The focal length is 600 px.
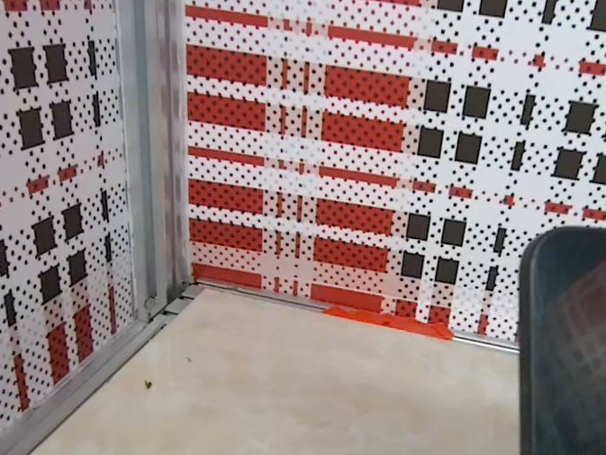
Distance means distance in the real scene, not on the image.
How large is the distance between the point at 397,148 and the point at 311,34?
105 millimetres

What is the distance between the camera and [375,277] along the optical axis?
54.4 cm

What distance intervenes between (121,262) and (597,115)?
399 millimetres

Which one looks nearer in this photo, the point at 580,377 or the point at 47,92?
the point at 580,377

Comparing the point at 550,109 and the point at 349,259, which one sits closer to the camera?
the point at 550,109

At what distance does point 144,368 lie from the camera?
0.415 m

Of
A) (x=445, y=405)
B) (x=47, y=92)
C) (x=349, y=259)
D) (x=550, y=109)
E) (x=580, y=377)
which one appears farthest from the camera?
(x=349, y=259)

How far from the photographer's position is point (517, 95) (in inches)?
18.32

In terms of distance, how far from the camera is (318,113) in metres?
0.511

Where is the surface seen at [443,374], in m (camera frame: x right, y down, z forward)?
(0.104, 0.100, 0.427)

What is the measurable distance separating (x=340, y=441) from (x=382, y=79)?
0.872 ft

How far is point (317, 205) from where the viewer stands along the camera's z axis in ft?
1.757

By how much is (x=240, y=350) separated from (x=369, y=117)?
20.1 cm

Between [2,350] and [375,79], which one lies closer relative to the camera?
[2,350]

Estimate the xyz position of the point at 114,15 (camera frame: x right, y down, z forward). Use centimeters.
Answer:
(-13.3, -14.1, 48.8)

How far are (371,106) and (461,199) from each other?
0.334ft

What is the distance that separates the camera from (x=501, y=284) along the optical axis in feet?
1.690

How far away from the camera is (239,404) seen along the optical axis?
384 millimetres

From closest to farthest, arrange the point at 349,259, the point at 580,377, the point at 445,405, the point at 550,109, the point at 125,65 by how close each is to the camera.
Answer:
the point at 580,377
the point at 445,405
the point at 550,109
the point at 125,65
the point at 349,259

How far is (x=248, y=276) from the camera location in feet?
1.882

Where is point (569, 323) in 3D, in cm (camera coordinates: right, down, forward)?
(7.0, 2.4, 15.1)

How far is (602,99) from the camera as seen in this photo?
0.448 metres

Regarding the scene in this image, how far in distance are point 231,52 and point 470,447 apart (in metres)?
0.337
